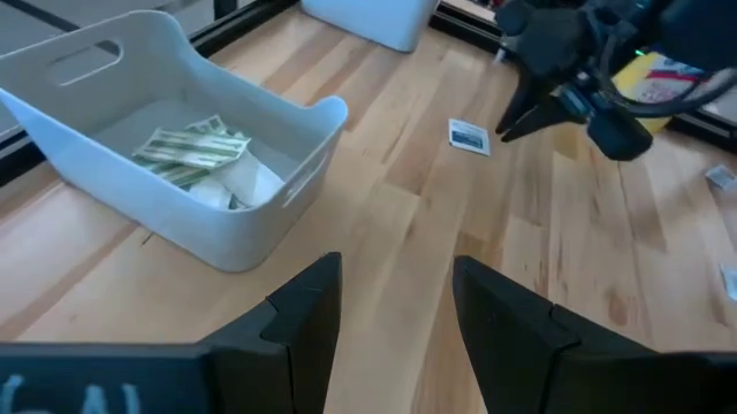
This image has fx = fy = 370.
the depth move for the small white square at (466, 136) to reach the bin at (90, 115), relative to the camera, is closer
With respect to the small white square, the bin at (90, 115) is positioned to the left in the frame.
The vertical direction in the image that takes the gripper away from the bin at (90, 115) is down.
